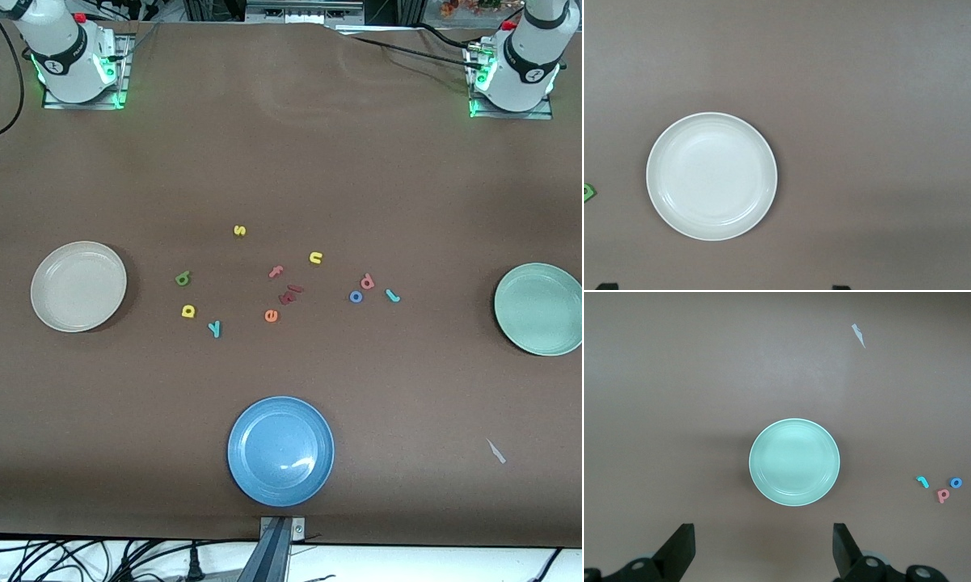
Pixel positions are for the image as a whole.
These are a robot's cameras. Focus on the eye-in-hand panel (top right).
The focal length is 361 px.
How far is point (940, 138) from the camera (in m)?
0.558
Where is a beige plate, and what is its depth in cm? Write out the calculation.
Pixel: (712, 176)
Edges: (645, 176), (778, 176)
Span in the image = 778 − 645 = 133 px
True span ≈ 20.1 cm
Depth = focal length × true span ÷ span in the image = 361 × 20.1 ÷ 133 = 54.6 cm
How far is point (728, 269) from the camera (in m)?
0.592
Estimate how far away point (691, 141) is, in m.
0.557
